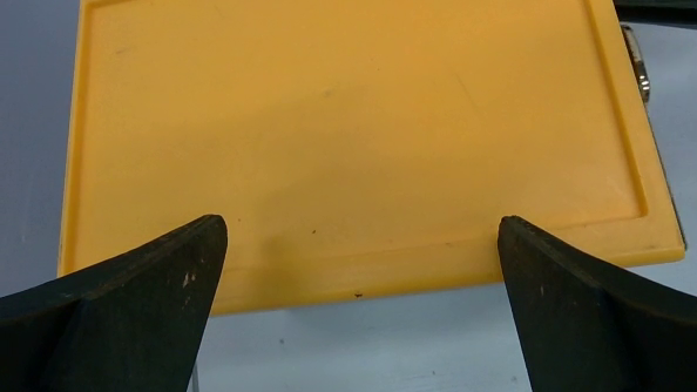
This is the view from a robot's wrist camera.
What's the distance to the yellow box near (366, 87) from the camera position? -> 184 millimeters.
Tell me the sideways offset of the yellow box near (366, 87) relative to the end effector. -> 1 millimeter right.
